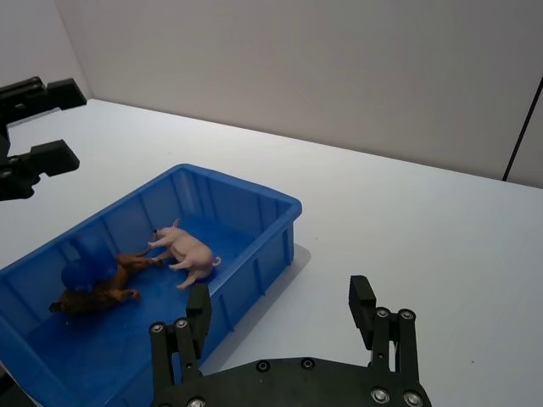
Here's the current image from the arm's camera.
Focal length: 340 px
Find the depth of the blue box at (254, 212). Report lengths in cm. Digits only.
37.1
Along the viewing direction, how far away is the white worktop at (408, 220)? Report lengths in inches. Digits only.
15.7
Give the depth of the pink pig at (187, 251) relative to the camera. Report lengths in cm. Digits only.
34.6
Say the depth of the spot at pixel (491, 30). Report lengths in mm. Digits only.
378
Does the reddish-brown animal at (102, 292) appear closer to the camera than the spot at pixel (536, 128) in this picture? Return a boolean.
true
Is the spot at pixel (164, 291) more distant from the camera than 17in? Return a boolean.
false
